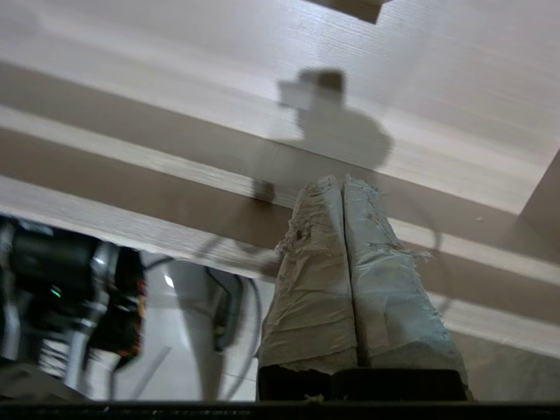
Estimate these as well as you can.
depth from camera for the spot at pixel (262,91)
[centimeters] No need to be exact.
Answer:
~41cm.
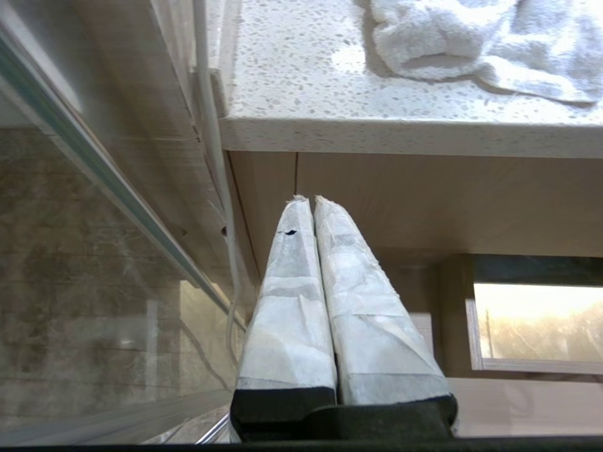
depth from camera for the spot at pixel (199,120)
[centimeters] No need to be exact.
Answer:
~25cm.
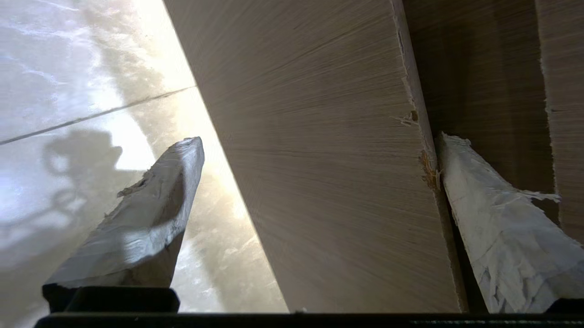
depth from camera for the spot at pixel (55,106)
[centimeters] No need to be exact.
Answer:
~39cm.
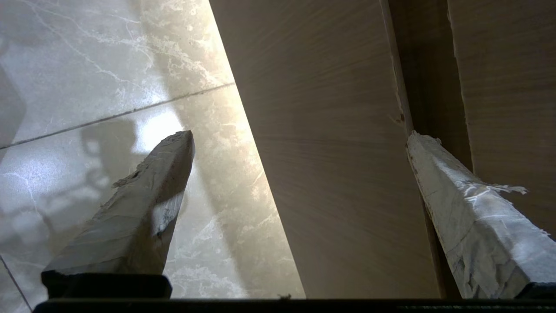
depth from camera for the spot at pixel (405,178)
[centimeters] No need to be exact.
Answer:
~17cm.
